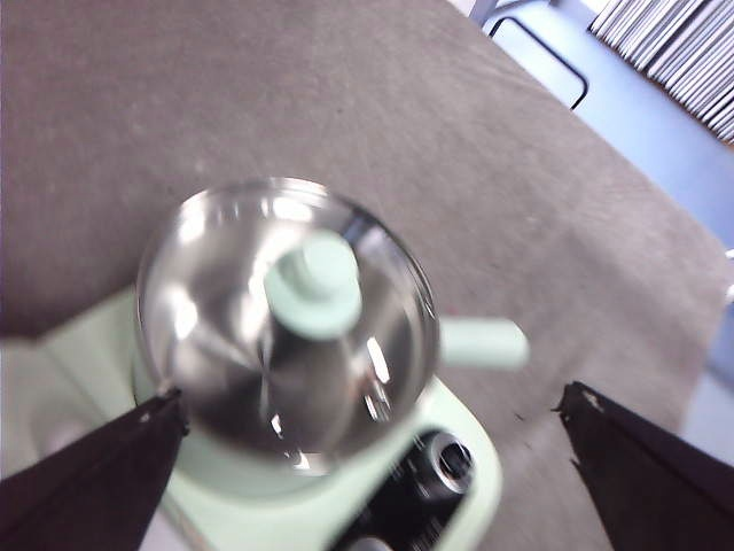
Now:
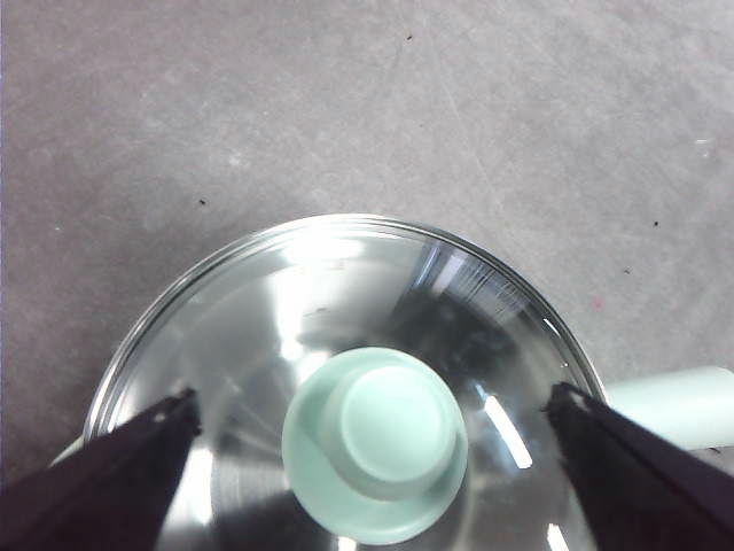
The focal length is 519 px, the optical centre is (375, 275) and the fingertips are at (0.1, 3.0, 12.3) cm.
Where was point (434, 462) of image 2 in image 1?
[346, 282]
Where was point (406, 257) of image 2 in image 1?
[338, 223]
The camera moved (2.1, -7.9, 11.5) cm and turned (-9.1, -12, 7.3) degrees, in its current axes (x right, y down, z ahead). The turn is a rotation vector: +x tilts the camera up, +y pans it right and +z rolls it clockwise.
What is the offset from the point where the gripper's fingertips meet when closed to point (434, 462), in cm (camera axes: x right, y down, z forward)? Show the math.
Same point in image 1: (346, 282)
Lens distortion: small
With the camera's turn undone = (346, 282) rotated by (9.1, 12, -7.3) degrees = (451, 195)
Disparity in y = 195 − 462 = -267 px
Pixels from centre = 195 − 275 = -80 px
Depth = (focal length × move down − pixels from centre × move ahead) ÷ disparity = (519 × (-7.9) − (-80) × 11.5) ÷ (-267) = (-4100.1 − (-920)) ÷ (-267) = -3180.1 ÷ (-267) = 11.9 cm
Right of the camera = (x − centre x) × depth ÷ focal length = (434 − 375) × 11.9 ÷ 519 = 1.4 cm
Down from the camera = (y − centre y) × depth ÷ focal length = (462 − 275) × 11.9 ÷ 519 = 4.3 cm
Offset = (right, down, depth) − fingertips = (1.4, 4.3, 11.9) − (0.1, 3.0, 12.3) = (1.3, 1.3, -0.4) cm
Between the fingers? maybe
